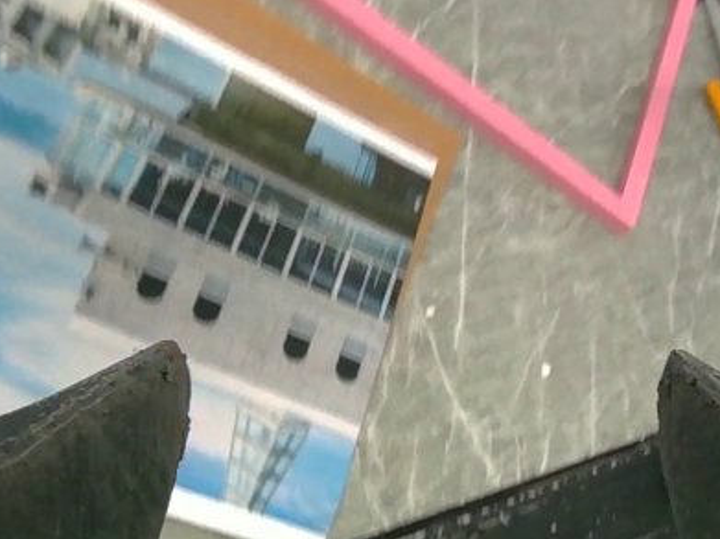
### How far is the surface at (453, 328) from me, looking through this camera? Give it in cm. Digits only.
57.6

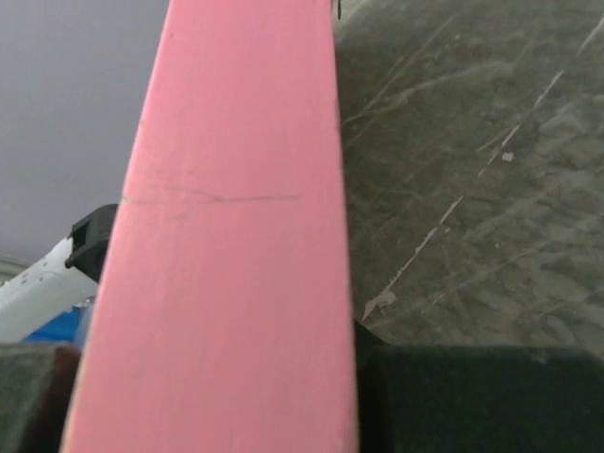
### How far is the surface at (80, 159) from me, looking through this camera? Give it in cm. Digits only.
67.0

